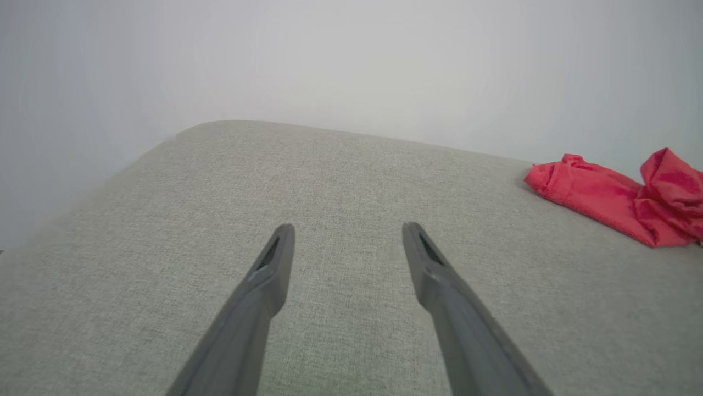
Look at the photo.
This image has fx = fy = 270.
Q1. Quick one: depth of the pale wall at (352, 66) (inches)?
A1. 19.1 inches.

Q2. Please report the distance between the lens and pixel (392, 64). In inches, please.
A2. 18.8 inches.

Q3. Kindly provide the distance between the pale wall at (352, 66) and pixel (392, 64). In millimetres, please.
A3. 73 millimetres.

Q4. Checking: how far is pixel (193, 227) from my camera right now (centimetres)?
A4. 23.0 centimetres.

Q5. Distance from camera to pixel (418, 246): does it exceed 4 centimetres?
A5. Yes.

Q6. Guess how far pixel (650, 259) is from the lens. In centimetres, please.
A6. 22.9 centimetres.

